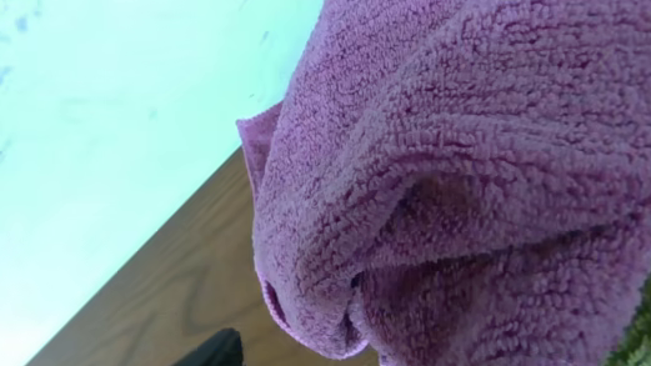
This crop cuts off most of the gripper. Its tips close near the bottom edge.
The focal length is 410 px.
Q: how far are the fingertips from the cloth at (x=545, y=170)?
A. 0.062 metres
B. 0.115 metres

A

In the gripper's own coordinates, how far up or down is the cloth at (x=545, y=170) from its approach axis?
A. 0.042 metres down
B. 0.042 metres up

B

